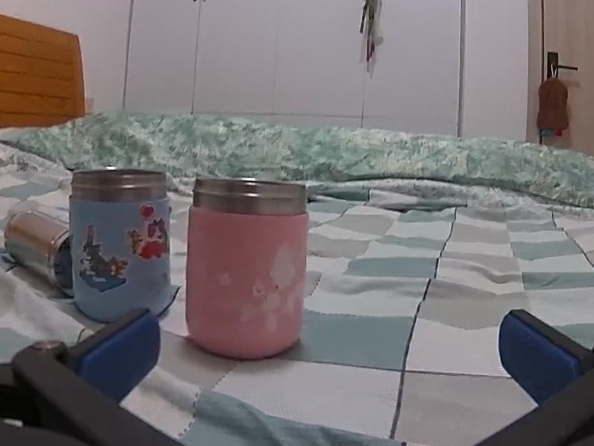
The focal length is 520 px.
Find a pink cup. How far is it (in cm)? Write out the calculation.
Location: (246, 248)
Edges: (241, 357), (250, 180)
Apparent span = √((250 - 241)² + (357 - 180)²) = 177 px
Real span ≈ 11.3 cm
Distance from the camera = focal length · real span / apparent span = 520 · 11.3 / 177 = 33.2 cm
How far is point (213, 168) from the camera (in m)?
1.252
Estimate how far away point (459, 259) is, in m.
0.586
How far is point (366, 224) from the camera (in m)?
0.860
